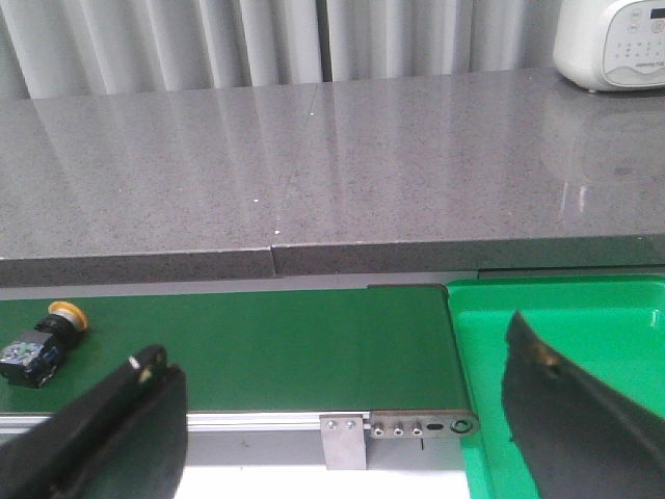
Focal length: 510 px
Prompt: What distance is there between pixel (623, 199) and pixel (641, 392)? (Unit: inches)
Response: Straight line: 9in.

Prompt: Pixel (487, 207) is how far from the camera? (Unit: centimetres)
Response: Approximately 59cm.

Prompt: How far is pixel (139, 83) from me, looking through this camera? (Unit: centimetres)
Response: I'd say 114cm.

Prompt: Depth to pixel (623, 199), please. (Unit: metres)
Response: Roughly 0.58m.

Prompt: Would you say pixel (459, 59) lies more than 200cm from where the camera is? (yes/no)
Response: no

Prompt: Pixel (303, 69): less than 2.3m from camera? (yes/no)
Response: yes

